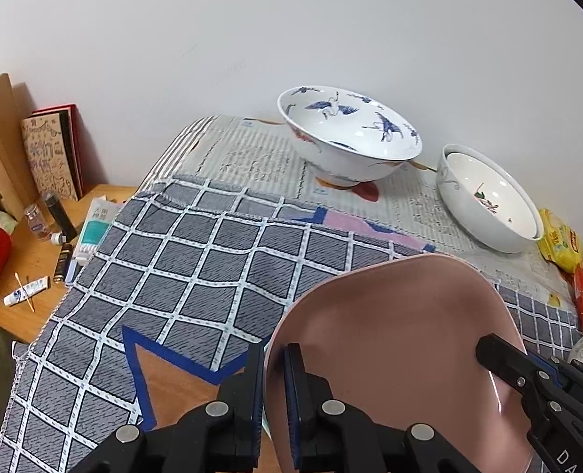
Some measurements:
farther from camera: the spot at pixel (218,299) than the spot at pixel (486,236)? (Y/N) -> N
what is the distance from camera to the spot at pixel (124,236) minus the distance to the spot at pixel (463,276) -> 10.6 cm
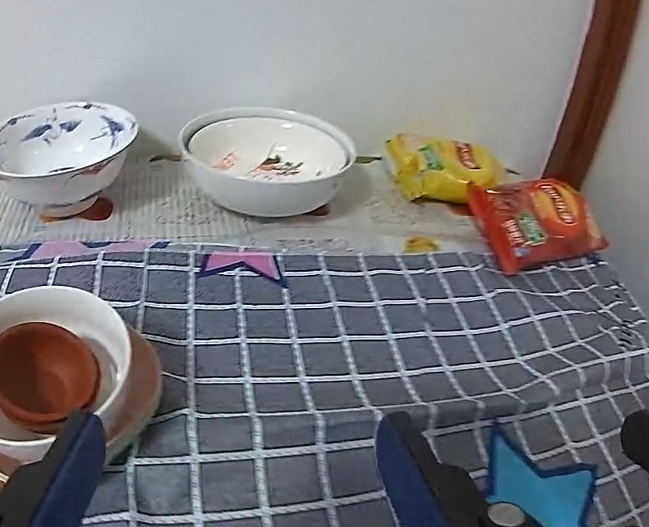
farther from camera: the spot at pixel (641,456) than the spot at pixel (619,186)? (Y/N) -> N
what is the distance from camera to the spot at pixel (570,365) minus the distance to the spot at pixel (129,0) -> -6.4 cm
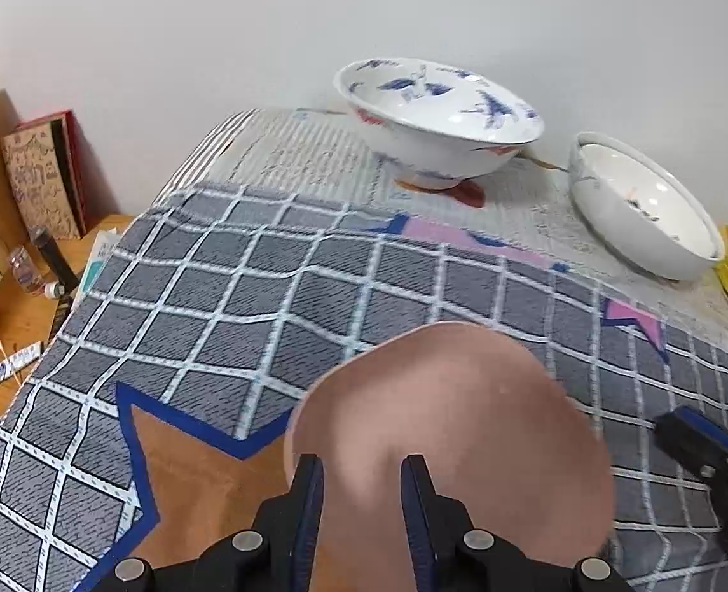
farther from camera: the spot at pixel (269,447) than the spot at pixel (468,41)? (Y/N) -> N
